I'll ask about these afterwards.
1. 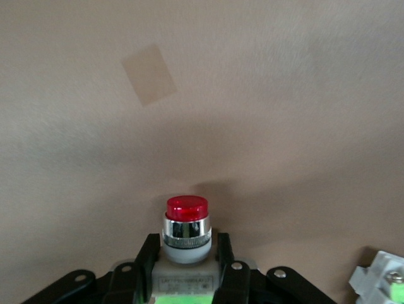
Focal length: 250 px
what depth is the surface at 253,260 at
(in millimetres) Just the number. 165
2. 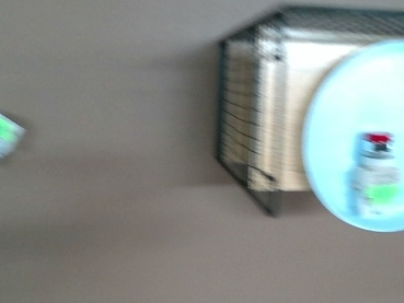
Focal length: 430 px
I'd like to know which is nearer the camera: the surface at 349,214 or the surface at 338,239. surface at 349,214
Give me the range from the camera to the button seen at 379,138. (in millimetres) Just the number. 403
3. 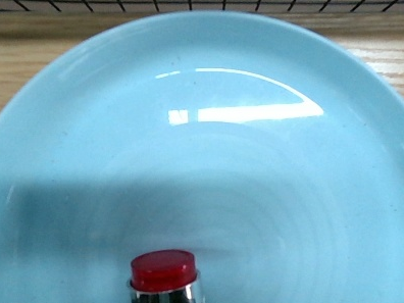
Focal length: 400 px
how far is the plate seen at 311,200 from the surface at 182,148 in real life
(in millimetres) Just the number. 57
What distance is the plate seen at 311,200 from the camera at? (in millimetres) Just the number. 160
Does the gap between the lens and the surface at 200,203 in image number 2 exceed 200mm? yes
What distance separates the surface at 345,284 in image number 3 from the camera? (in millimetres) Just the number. 161
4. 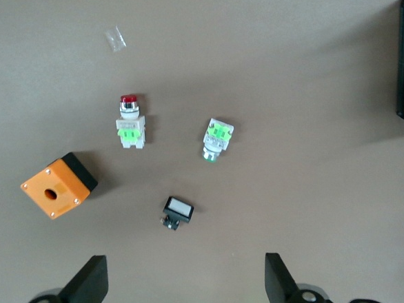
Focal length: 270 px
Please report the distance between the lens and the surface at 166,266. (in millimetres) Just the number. 558
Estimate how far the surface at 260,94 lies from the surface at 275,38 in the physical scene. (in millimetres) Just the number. 78
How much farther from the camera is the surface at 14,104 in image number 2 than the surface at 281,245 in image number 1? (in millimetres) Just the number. 355
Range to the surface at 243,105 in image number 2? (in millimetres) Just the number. 522
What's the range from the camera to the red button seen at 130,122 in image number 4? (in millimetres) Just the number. 408
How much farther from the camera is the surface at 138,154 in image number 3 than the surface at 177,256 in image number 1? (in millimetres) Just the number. 23
